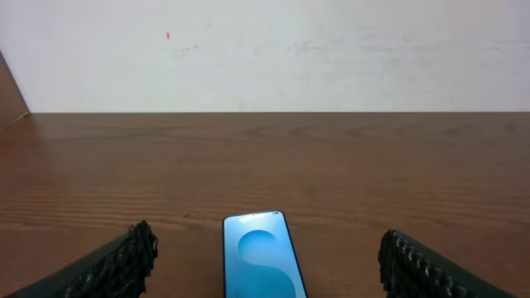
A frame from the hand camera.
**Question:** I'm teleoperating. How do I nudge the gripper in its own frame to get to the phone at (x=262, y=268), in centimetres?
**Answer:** Left 0.4 cm, down 15.0 cm, forward 11.5 cm.

